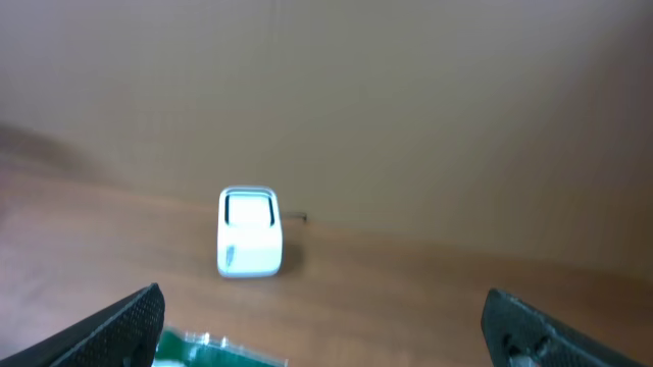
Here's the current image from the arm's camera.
Tell me the distance between the flat green plastic pouch at pixel column 220, row 351 and the white box-shaped barcode scanner at pixel column 250, row 233. roughly 15.9 cm
how wide the white box-shaped barcode scanner is? roughly 8.7 cm
Quick one: depth of the flat green plastic pouch? roughly 33.5 cm
Please tell me the depth of the white box-shaped barcode scanner as seen from the camera. roughly 45.7 cm
